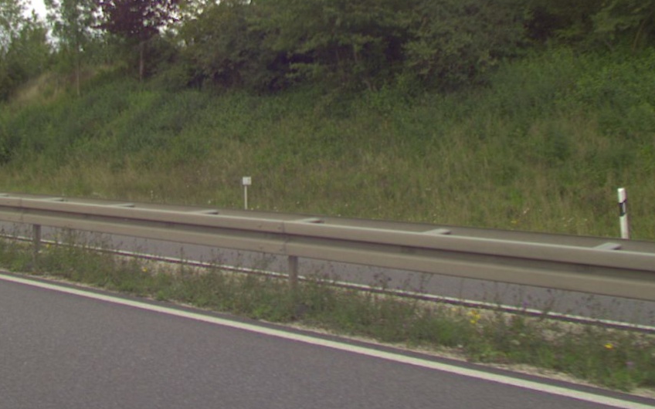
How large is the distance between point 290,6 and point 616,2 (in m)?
10.2

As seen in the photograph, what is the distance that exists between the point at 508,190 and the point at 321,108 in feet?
26.5

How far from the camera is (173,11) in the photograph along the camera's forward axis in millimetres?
35738

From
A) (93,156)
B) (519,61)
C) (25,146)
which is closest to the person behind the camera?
(519,61)

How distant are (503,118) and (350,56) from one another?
7.07 m

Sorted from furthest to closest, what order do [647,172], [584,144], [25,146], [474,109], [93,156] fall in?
1. [25,146]
2. [93,156]
3. [474,109]
4. [584,144]
5. [647,172]

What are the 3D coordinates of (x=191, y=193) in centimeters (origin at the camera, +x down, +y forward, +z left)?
(-35, 2558, 455)

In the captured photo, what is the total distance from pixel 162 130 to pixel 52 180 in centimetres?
485

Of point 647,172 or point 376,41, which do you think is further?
point 376,41

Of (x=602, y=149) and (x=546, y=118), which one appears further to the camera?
(x=546, y=118)

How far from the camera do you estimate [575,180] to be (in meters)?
20.0

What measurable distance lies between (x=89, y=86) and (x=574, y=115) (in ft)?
83.7

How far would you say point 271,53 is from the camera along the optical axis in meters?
28.9

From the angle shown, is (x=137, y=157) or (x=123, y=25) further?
(x=123, y=25)

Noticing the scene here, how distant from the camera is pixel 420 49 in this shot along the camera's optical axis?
25163 mm

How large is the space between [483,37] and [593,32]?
3457 millimetres

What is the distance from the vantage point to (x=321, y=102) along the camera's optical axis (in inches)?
1116

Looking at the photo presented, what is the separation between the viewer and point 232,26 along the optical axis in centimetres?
2989

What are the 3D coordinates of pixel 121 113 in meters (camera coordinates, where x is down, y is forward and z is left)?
(-4.00, 34.08, 9.37)

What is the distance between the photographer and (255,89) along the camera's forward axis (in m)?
29.3

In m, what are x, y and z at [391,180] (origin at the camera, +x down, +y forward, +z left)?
(-0.68, 22.41, -1.76)

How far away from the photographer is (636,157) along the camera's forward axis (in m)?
19.9

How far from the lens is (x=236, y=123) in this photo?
1149 inches
